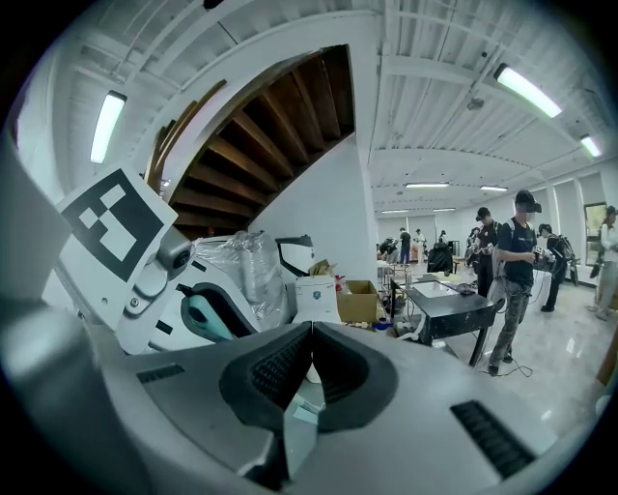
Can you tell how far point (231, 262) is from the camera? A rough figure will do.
Approx. 82cm.

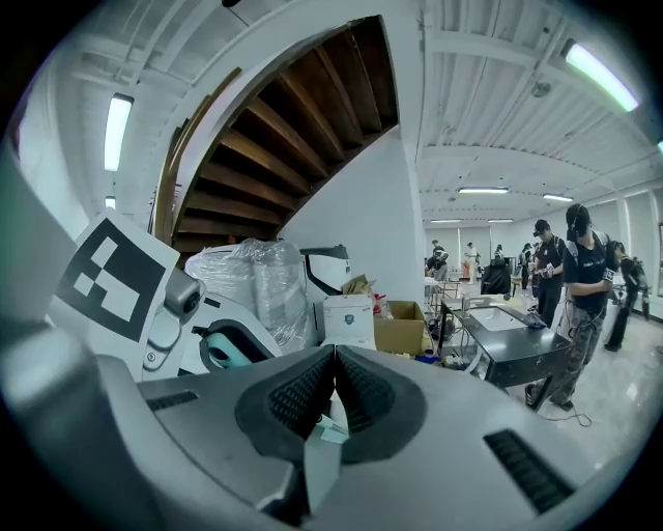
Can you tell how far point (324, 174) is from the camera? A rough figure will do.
Approx. 169cm.

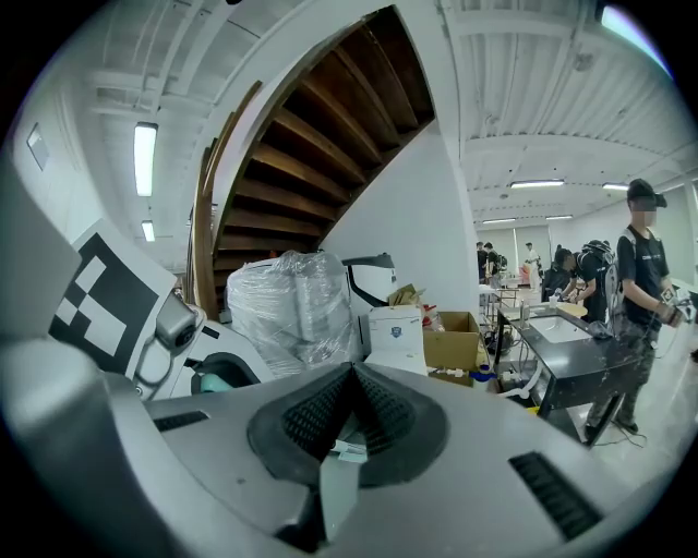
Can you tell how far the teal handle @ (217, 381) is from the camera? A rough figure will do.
Approx. 11cm.

